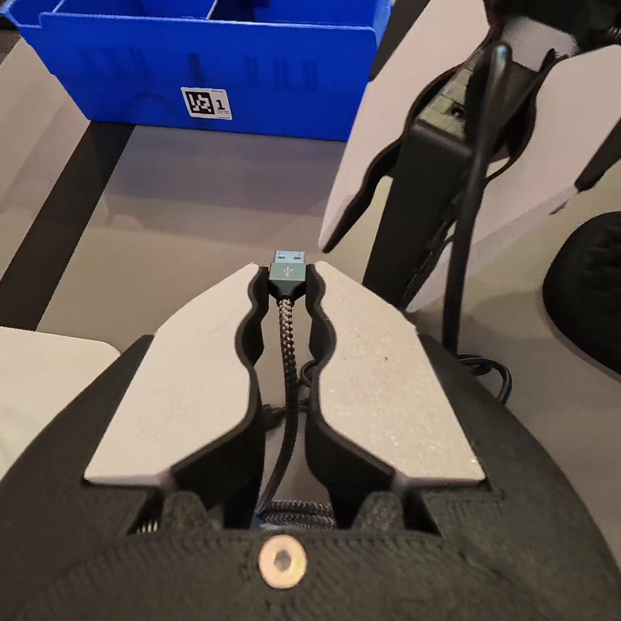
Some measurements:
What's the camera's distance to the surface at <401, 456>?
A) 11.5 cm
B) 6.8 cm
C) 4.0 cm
B
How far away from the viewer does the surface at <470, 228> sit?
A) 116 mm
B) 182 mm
A
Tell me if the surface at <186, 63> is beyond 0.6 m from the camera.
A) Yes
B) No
B
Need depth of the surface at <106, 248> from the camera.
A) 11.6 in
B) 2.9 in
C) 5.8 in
A
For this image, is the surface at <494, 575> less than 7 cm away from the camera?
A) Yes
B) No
A
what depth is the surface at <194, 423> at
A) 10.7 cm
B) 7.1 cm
B
